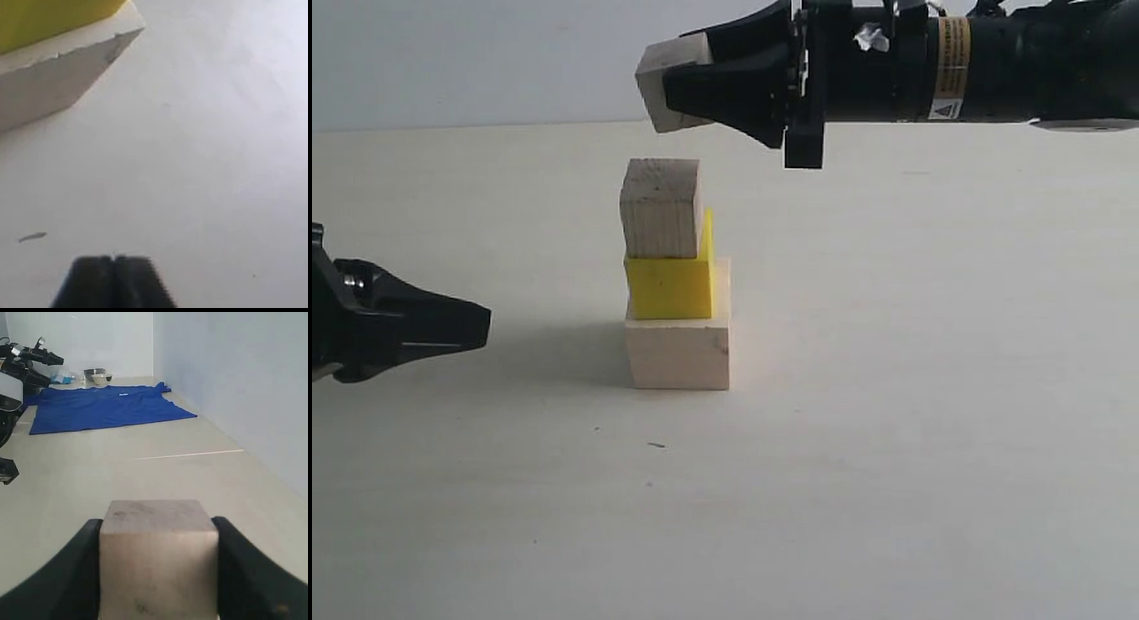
Input: what is distance of the pale cube near x=24, y=93 to the camera
Give it in inches. Return JSON.
Output: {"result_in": 11.1}
Input: Report the depth value at the spot at pixel x=303, y=44. Give it in inches. Return JSON.
Output: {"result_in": 18.3}
Input: Can you tell how far the spot at pixel x=87, y=180 is from the camera (inches)? Return JSON.
Output: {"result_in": 13.4}
